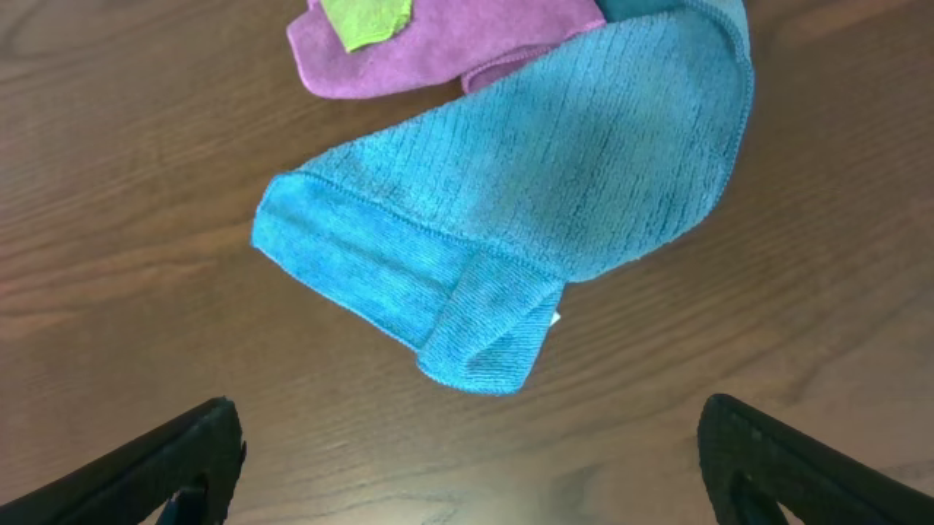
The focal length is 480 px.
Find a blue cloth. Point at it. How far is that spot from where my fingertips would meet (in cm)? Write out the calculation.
Where the fingertips would meet: pixel (461, 434), depth ≈ 9.5 cm
Blue cloth: pixel (477, 206), depth ≈ 26.5 cm
Forward = object depth - fingertip depth = 26.5 - 9.5 = 17.0 cm
Right of the fingertips ≈ 0.9 cm
Down from the fingertips ≈ -6.5 cm
Straight-line distance = √(forward² + right² + down²) = √(17.0² + 0.9² + (-6.5)²) = 18.2 cm
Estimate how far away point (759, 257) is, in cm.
24.7
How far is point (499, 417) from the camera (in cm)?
25.5
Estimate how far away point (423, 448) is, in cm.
25.9
